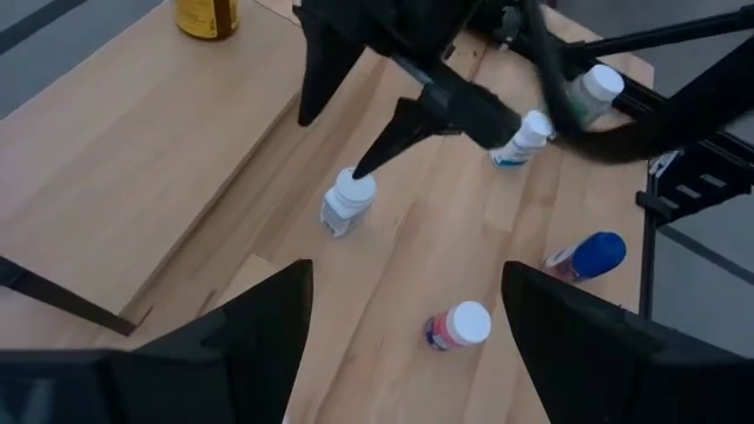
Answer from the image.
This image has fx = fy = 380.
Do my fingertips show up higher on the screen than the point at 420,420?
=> Yes.
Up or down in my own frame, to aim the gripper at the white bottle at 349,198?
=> Shift down.
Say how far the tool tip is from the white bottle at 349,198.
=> The gap is 26.4 cm.
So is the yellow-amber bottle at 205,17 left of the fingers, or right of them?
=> From what I can see, left.
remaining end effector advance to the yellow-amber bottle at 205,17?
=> Approx. 37.3 cm.
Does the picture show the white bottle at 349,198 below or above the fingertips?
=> The white bottle at 349,198 appears above the fingertips in the picture.
